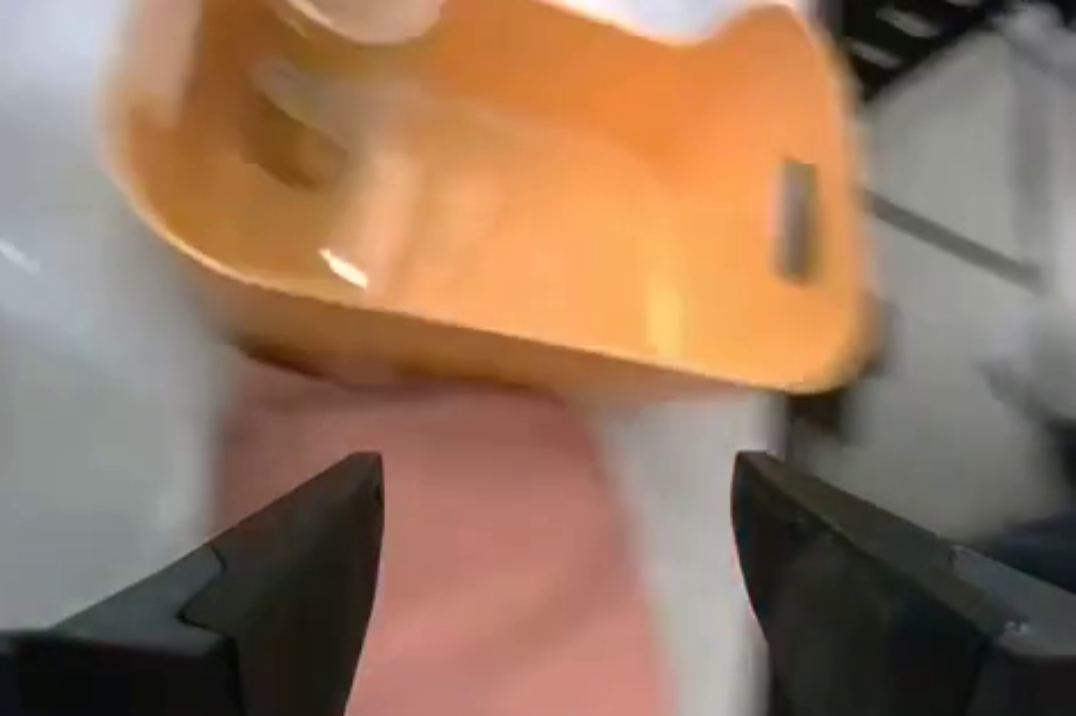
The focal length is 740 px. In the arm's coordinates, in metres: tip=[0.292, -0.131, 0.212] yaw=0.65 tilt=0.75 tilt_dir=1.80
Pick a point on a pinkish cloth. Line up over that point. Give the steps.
Pinkish cloth: at (510, 676)
Going straight down, the gripper lands at: (336, 564)
Error right in the image ≈ 0.050 m
Error up in the image ≈ -0.039 m
Image right, in the arm's axes = (cos(yaw), sin(yaw)) = (cos(0.65), sin(0.65)) = (0.796, 0.605)
Image up, in the arm's axes = (-sin(yaw), cos(yaw)) = (-0.605, 0.796)
Move = error right × image right + error up × image up = 0.050 × (0.796, 0.605) + (-0.039) × (-0.605, 0.796) = (0.063, -0.001) m
Goal = tip + move = (0.292, -0.131) + (0.063, -0.001) = (0.355, -0.132) m
Distance to move = √(0.063² + (-0.001)²) = 0.063 m
Lined up before the move (within 0.02 m)? 0.063 ≥ 0.02, so no
